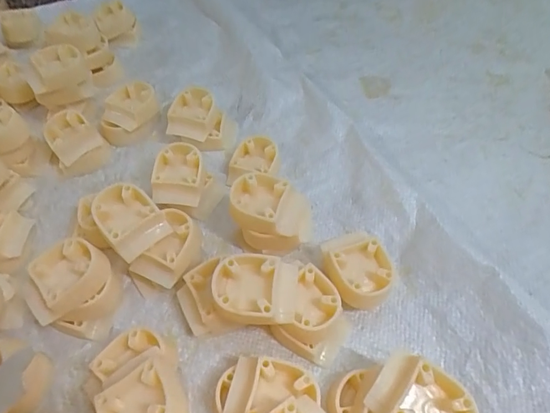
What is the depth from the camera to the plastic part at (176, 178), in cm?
39.5
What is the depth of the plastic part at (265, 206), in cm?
35.7
